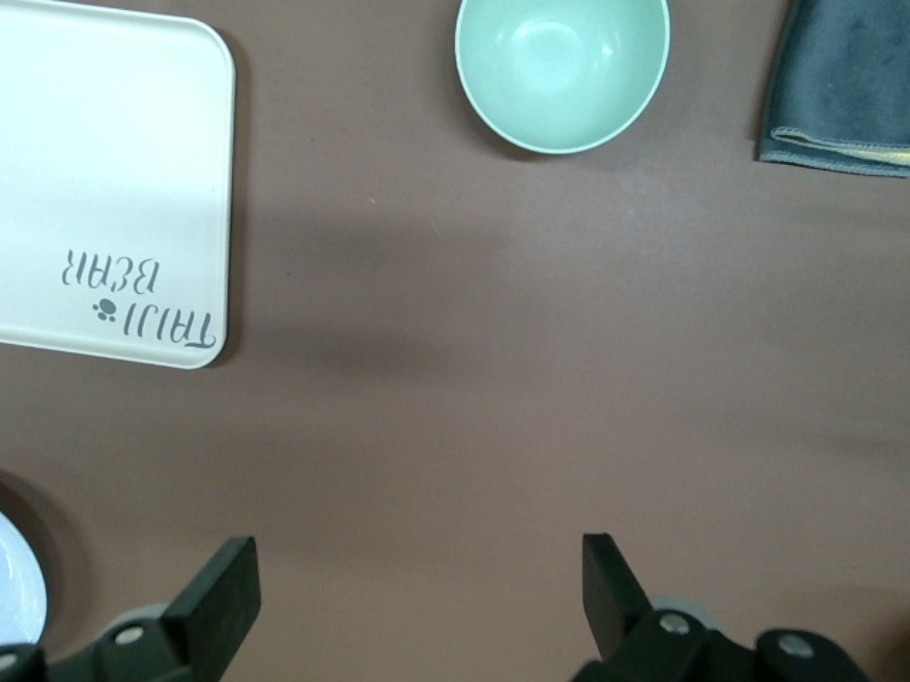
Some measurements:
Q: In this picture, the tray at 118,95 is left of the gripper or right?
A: Left
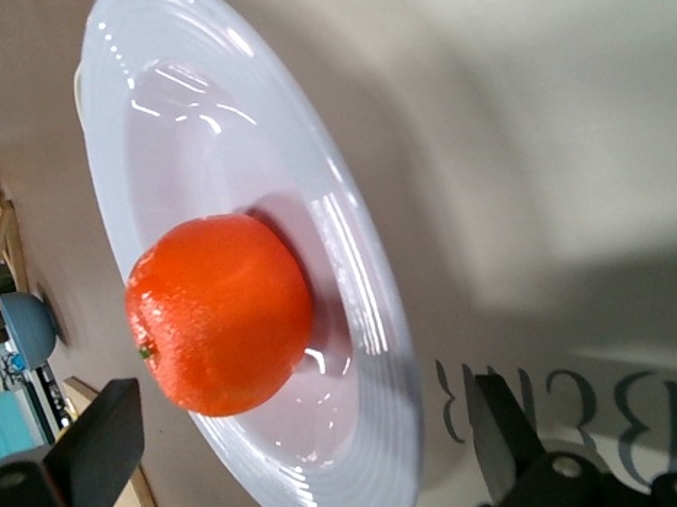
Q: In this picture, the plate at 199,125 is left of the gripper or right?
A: Left
